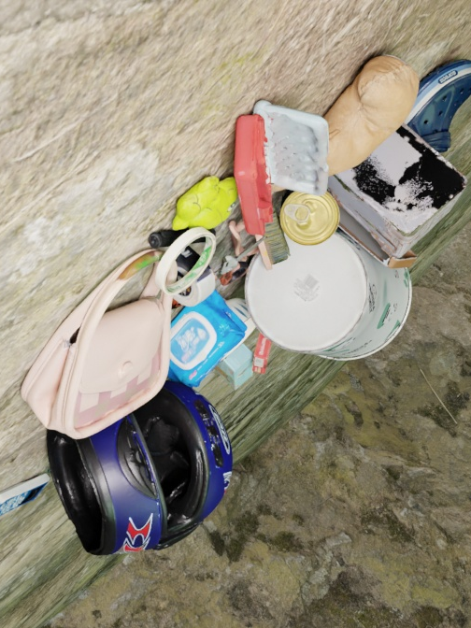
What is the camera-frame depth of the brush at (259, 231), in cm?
115.5
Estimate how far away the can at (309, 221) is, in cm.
114.0
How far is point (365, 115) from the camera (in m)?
1.03
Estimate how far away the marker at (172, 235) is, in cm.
100.0
